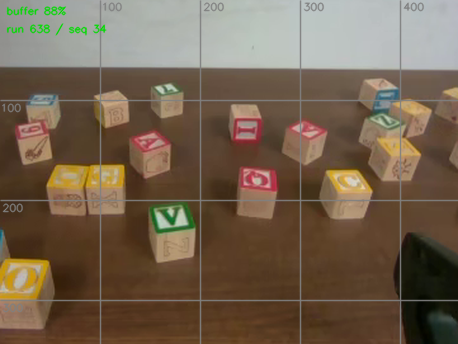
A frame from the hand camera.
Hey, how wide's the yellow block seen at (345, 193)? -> 4.1 centimetres
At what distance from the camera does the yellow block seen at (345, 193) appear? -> 33.9 centimetres
